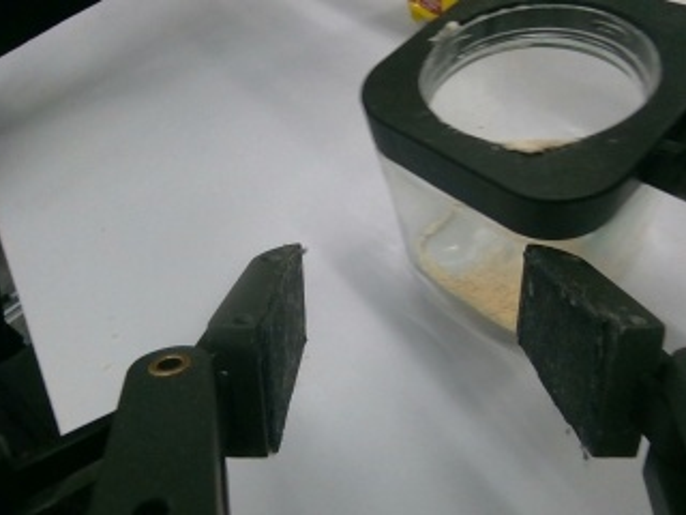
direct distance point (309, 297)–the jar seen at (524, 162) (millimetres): 118
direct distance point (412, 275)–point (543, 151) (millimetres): 97
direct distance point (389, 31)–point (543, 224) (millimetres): 230
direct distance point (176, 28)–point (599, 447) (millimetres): 386
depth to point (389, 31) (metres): 0.283
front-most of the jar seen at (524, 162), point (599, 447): point (599, 447)
